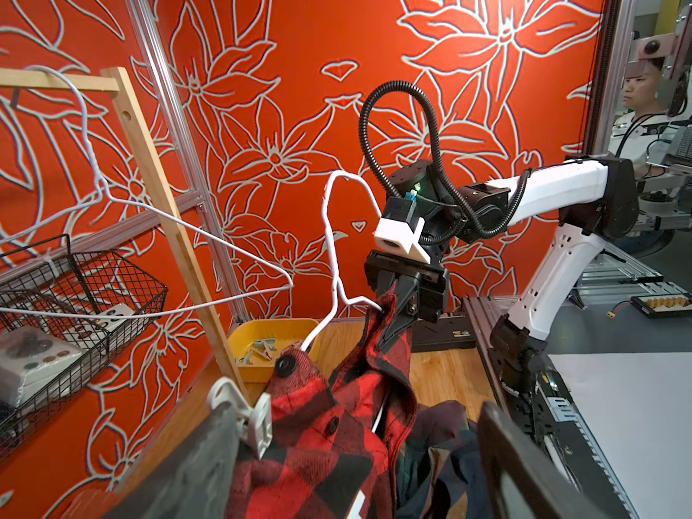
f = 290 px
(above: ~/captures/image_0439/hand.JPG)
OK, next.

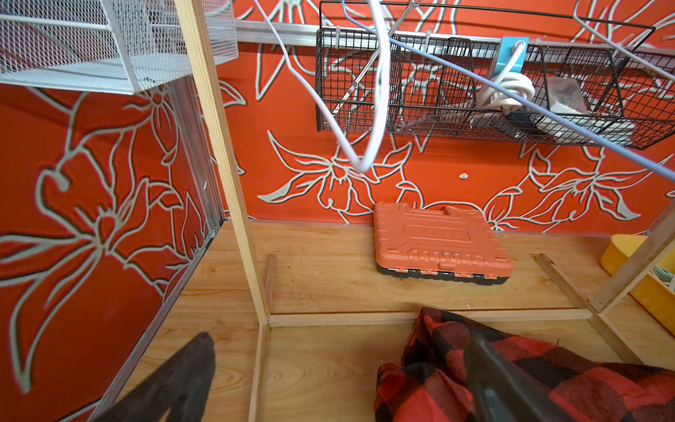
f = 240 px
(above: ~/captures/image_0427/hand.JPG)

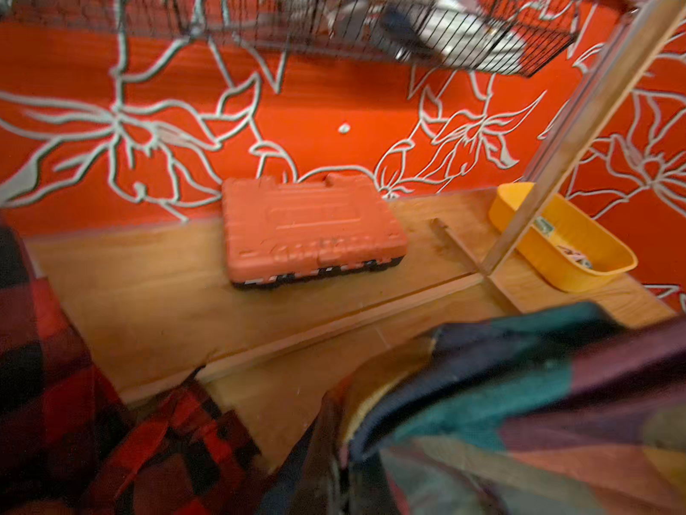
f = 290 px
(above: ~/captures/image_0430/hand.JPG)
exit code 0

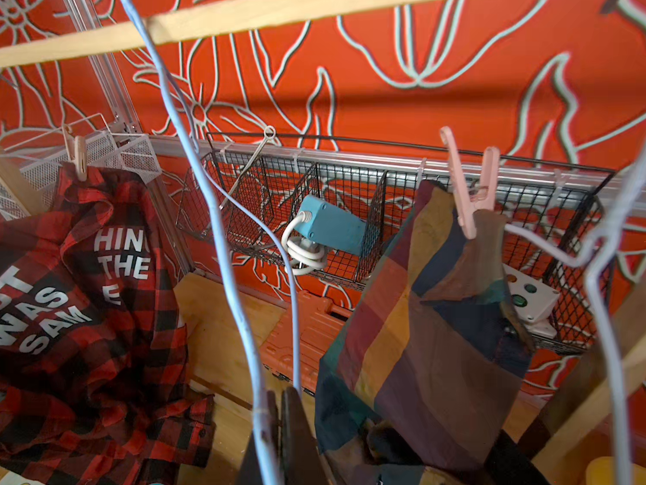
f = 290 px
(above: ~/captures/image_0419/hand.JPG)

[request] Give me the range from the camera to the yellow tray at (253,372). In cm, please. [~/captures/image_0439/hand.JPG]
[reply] roughly 70.5 cm
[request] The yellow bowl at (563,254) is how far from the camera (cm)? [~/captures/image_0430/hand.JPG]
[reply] roughly 47.9 cm
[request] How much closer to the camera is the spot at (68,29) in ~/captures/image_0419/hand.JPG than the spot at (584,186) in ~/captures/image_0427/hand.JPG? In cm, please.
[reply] 10.4 cm
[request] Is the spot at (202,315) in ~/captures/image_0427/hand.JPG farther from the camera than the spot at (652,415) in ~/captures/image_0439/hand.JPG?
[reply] no
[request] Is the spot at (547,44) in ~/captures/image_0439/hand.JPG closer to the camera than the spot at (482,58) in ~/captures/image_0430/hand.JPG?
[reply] no
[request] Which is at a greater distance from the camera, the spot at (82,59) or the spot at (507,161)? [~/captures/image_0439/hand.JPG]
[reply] the spot at (507,161)
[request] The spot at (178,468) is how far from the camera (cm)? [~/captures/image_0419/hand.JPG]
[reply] roughly 48.7 cm
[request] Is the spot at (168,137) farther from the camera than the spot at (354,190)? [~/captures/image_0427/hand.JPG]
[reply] no
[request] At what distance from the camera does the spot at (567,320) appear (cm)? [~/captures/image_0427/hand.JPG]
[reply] roughly 44.6 cm
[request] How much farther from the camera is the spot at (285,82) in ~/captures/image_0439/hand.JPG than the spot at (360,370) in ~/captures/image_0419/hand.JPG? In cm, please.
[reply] 39.8 cm
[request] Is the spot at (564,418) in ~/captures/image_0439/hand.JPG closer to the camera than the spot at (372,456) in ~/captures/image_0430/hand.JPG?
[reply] no
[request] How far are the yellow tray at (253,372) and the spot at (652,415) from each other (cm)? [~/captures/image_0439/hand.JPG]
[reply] roughly 79.6 cm
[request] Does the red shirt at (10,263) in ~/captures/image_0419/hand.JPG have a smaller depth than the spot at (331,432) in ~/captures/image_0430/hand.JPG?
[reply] no
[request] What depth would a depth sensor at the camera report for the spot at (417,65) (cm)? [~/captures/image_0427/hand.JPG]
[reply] roughly 46.1 cm
